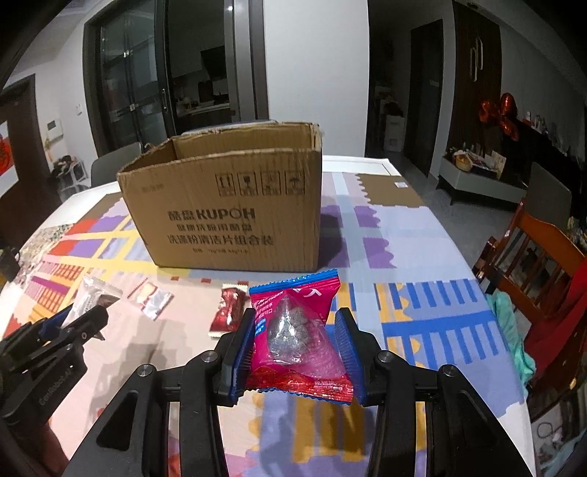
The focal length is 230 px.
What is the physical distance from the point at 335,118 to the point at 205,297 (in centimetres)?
127.6

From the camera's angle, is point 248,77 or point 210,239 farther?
point 248,77

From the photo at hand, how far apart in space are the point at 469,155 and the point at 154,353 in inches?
97.27

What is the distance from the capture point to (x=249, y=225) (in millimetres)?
223

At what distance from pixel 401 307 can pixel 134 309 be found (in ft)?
1.066

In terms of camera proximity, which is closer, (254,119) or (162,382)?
(162,382)

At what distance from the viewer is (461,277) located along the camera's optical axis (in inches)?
9.81

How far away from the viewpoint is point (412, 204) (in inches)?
15.38

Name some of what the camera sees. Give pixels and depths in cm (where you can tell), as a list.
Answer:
- small clear-and-red packet (150, 297)
- red snack packet (297, 330): 9.6 cm
- teal cloth (513, 330)
- wooden chair (532, 256)

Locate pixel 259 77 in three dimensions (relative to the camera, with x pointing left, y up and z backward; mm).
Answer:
(211, 994, -994)

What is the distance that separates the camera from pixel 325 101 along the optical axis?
1.082 meters

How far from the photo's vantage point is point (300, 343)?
9.1 centimetres

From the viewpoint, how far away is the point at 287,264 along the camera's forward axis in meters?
0.260

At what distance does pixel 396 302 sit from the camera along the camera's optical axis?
0.761 feet

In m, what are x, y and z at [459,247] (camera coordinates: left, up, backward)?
(-1.202, 0.043, -1.361)

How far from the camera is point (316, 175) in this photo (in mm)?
185

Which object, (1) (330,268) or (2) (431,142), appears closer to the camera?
(1) (330,268)

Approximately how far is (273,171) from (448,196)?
2444mm
